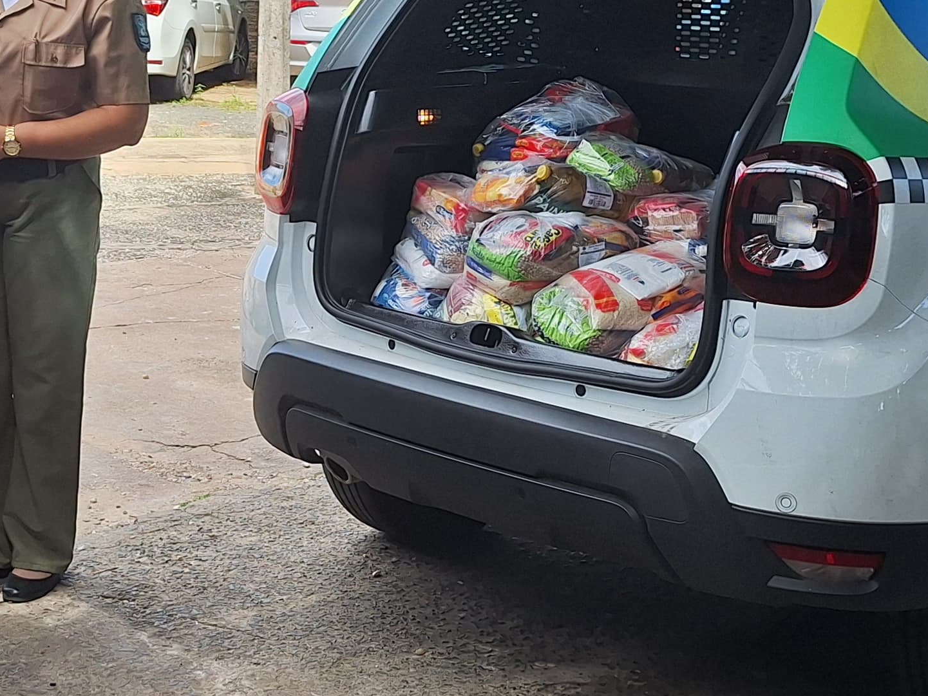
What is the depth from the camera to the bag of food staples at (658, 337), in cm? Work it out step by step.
Edges: (621, 350), (698, 349)
Actual size across the line of sight ≈ 15.1 cm
Size in the image = √((698 − 621)² + (350 − 349)²) = 77 px
Focal length ≈ 1840 px
Depth = focal length × actual size ÷ size in the image = 1840 × 15.1 ÷ 77 = 360.8 cm
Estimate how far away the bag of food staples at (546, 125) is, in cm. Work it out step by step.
Edges: (476, 155), (630, 108)
Actual size across the line of sight ≈ 36.7 cm
Size in the image = √((630 − 476)² + (155 − 108)²) = 161 px
Depth = focal length × actual size ÷ size in the image = 1840 × 36.7 ÷ 161 = 419.4 cm
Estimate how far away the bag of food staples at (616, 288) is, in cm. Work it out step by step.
Edges: (531, 326), (701, 247)
Actual size across the line of sight ≈ 37.8 cm
Size in the image = √((701 − 531)² + (326 − 247)²) = 187 px
Depth = focal length × actual size ÷ size in the image = 1840 × 37.8 ÷ 187 = 371.9 cm
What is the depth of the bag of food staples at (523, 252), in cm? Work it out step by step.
Edges: (467, 247), (579, 261)
Actual size across the line of sight ≈ 23.8 cm
Size in the image = √((579 − 467)² + (261 − 247)²) = 113 px
Depth = focal length × actual size ÷ size in the image = 1840 × 23.8 ÷ 113 = 387.5 cm
